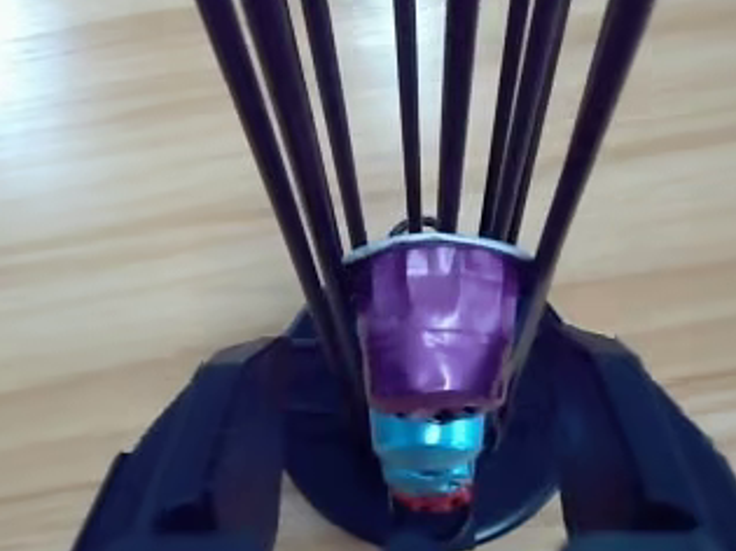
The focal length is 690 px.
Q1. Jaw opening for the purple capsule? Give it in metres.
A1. ~0.025 metres

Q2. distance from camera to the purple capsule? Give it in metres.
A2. ~0.107 metres

